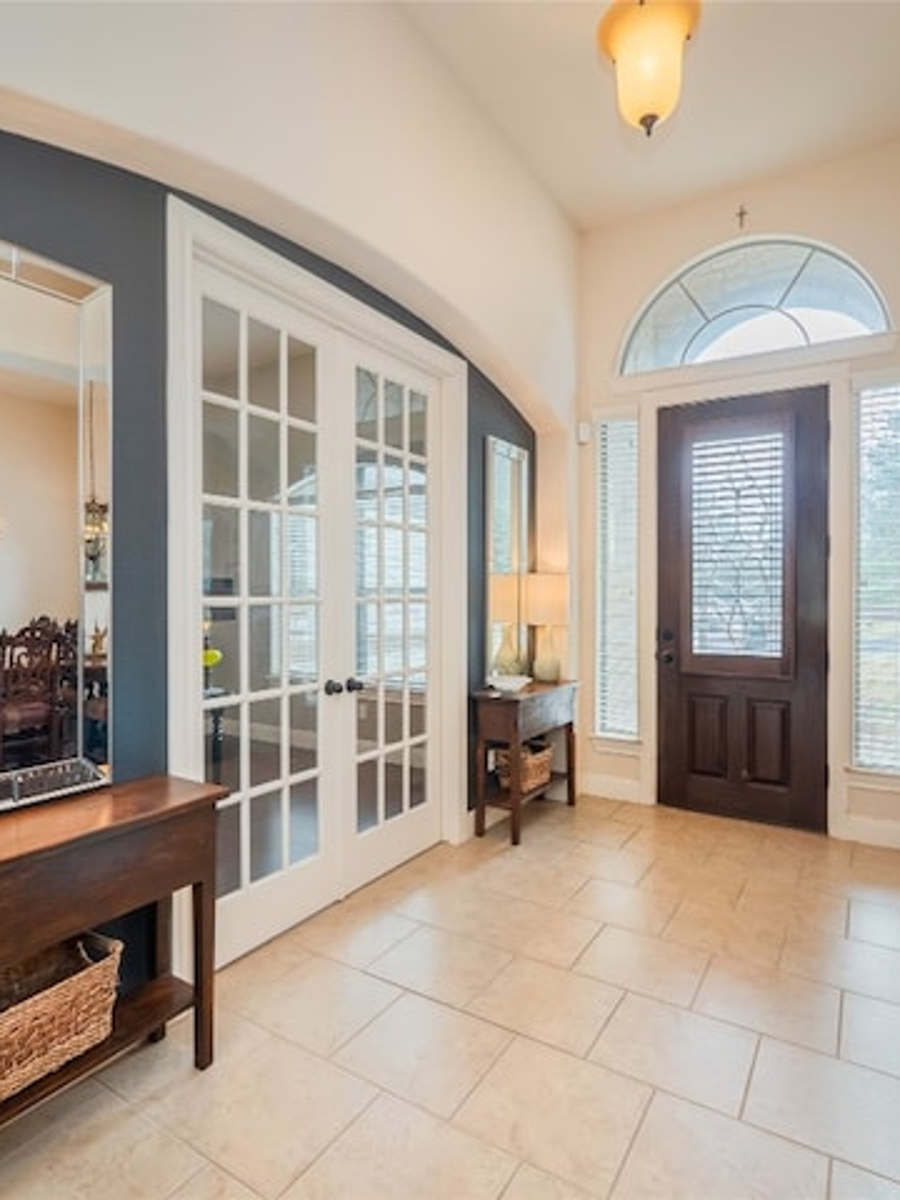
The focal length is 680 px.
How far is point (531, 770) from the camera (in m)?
3.99
